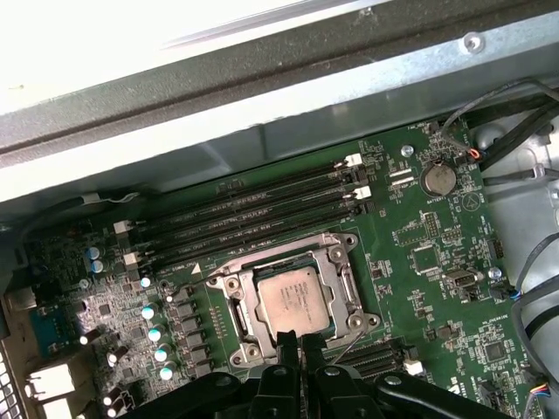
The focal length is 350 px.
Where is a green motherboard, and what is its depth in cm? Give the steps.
Location: (396, 194)
Edge pixels: (95, 365), (502, 261)
Span in the image = √((502 - 95)² + (365 - 261)²) = 420 px
True span ≈ 28.1 cm
Distance from the camera = focal length · true span / span in the image = 350 · 28.1 / 420 = 23.4 cm
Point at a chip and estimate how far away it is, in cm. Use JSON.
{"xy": [495, 351], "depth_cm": 23.0}
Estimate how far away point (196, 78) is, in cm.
7.5
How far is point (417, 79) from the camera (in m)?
0.079
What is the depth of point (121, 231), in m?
0.211
